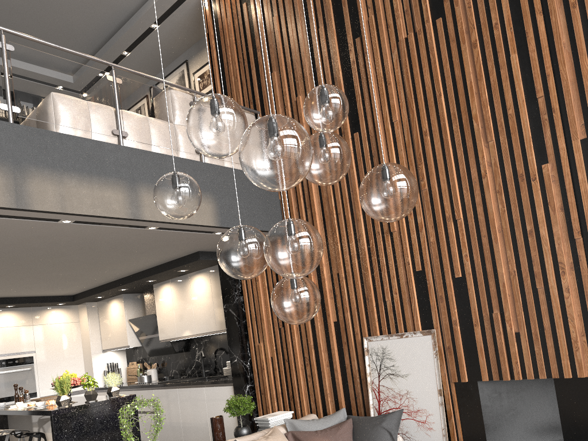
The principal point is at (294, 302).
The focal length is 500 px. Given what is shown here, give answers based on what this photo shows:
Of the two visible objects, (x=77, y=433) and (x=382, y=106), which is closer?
(x=382, y=106)

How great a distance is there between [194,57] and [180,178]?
5.95 meters

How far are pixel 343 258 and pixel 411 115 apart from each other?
138 cm

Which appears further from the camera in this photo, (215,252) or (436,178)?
(215,252)

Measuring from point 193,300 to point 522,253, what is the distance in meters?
4.13

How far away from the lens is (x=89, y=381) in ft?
17.2

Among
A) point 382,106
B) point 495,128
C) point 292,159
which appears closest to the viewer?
point 292,159

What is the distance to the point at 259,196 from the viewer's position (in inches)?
201

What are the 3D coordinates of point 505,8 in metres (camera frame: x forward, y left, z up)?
(3.71, -1.56, 2.17)

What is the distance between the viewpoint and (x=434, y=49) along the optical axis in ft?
13.4

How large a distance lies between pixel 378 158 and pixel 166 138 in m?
1.90

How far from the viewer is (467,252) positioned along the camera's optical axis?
398 cm

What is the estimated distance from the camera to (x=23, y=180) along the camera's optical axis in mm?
3426

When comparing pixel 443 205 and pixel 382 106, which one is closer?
pixel 443 205

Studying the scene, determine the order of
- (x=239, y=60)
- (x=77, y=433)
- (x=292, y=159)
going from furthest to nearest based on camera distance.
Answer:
1. (x=239, y=60)
2. (x=77, y=433)
3. (x=292, y=159)

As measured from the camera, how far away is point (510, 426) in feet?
13.1

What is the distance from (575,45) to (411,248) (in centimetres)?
181

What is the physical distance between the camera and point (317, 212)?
16.4 feet

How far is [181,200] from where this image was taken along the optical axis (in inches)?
75.1

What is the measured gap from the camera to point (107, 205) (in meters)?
3.85

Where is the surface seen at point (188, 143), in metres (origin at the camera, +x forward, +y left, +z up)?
(4.63, 0.97, 1.46)

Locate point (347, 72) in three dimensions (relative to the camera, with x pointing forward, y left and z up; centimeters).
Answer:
(470, -50, 215)

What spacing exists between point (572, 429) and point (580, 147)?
84.0 inches
